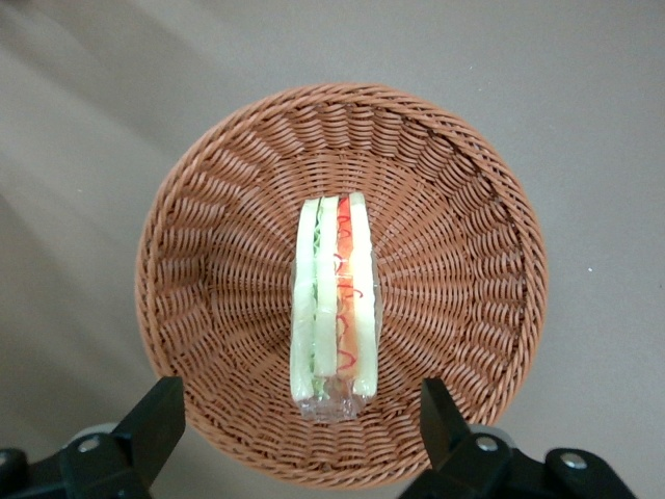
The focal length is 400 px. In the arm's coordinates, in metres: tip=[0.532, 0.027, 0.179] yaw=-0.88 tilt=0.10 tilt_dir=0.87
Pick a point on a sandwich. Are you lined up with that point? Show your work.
Sandwich: pixel (335, 301)
Spot straight below the gripper: (314, 341)
Offset right in the picture ≈ 0.012 m
Offset up in the picture ≈ 0.019 m
Picture right, in the arm's axes = (cos(yaw), sin(yaw)) = (cos(-0.88), sin(-0.88)) = (0.637, -0.771)
Picture up, in the arm's axes = (-sin(yaw), cos(yaw)) = (0.771, 0.637)
Move = offset right * picture right + offset up * picture up = 0.012 * (0.637, -0.771) + 0.019 * (0.771, 0.637) = (0.022, 0.003) m
New position = tip + move = (0.532, 0.027) + (0.022, 0.003) = (0.554, 0.030) m
Distance to move = sqrt(0.022^2 + 0.003^2) = 0.022 m
Lined up (within 0.02 m)? 0.022 >= 0.02, so no
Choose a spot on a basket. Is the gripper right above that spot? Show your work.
Basket: pixel (209, 208)
Spot straight below the gripper: (314, 341)
Offset right in the picture ≈ -0.086 m
Offset up in the picture ≈ 0.079 m
Picture right, in the arm's axes = (cos(yaw), sin(yaw)) = (cos(-0.88), sin(-0.88)) = (0.637, -0.771)
Picture up, in the arm's axes = (-sin(yaw), cos(yaw)) = (0.771, 0.637)
Move = offset right * picture right + offset up * picture up = -0.086 * (0.637, -0.771) + 0.079 * (0.771, 0.637) = (0.006, 0.117) m
New position = tip + move = (0.532, 0.027) + (0.006, 0.117) = (0.538, 0.144) m
Distance to move = sqrt(0.006^2 + 0.117^2) = 0.117 m
Lined up (within 0.02 m)? 0.117 >= 0.02, so no
